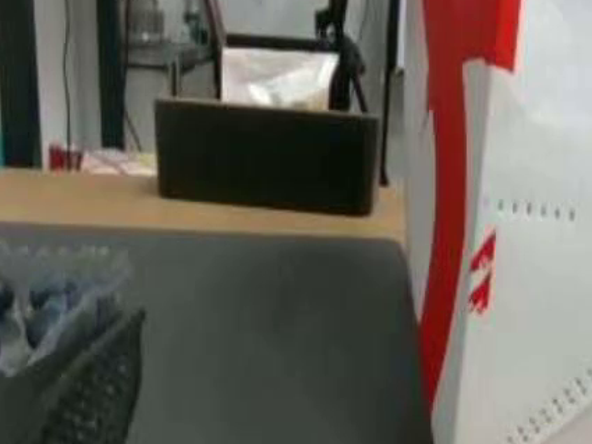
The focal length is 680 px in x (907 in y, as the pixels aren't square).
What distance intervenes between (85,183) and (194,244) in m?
0.255

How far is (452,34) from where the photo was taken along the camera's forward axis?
10.18 inches

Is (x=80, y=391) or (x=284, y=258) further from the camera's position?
(x=284, y=258)

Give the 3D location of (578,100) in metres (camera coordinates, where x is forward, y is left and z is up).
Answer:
(0.211, -0.090, 0.029)

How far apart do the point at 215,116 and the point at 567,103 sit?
1.738 ft

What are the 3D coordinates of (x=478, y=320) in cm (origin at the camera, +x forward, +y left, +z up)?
(22.6, -6.3, -2.6)

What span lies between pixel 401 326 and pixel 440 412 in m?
0.163

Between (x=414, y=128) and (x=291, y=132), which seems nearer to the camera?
(x=414, y=128)

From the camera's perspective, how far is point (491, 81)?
217mm

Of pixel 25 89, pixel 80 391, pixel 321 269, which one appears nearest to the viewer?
pixel 80 391

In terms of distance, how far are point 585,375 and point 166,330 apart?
0.856 ft

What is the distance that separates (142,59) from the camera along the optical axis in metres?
1.891

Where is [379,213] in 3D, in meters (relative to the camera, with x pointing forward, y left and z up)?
(0.705, -0.088, 0.006)

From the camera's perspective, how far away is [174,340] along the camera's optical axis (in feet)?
1.314

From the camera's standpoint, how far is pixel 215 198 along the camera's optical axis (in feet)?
2.384

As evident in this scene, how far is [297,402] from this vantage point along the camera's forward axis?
33.5 centimetres

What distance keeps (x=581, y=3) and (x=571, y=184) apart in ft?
0.139

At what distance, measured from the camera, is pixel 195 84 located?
2208 millimetres

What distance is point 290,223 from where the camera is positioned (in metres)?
0.659

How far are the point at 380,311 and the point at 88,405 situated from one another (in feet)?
1.179

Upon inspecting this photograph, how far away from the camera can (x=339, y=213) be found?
0.702 m

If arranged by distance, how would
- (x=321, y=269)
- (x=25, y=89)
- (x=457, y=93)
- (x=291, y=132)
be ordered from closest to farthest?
(x=457, y=93) → (x=321, y=269) → (x=291, y=132) → (x=25, y=89)

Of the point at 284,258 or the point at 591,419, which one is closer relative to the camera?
the point at 591,419
